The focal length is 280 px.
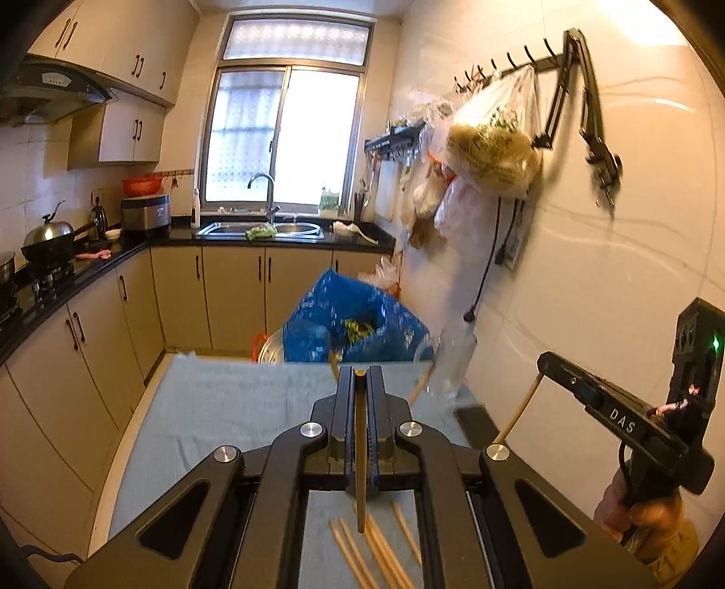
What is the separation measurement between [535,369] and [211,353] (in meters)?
1.74

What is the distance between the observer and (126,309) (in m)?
1.04

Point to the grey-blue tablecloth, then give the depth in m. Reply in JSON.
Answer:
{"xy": [236, 408], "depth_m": 0.469}

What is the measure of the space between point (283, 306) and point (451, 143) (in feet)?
4.17

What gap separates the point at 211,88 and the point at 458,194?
1.95 m

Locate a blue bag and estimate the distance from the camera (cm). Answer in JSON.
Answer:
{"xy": [354, 326], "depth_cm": 96.4}

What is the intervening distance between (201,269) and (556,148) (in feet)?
5.36

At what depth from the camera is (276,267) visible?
4.787 feet

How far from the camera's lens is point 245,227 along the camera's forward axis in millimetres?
1592

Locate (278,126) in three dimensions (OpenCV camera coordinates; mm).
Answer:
(-598, -1274, 1664)

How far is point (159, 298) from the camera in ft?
4.51

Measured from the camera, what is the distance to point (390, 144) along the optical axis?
1390 mm

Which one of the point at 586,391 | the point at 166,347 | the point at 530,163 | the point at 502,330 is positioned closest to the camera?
the point at 586,391

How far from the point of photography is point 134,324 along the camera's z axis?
3.661 feet

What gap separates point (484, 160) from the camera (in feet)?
1.68

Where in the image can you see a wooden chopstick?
[360,453]

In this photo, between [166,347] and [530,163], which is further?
[166,347]

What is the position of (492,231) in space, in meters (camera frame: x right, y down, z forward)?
(0.364, -0.197, 0.697)

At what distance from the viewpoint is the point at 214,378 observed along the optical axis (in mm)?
526

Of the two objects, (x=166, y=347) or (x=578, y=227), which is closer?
(x=578, y=227)
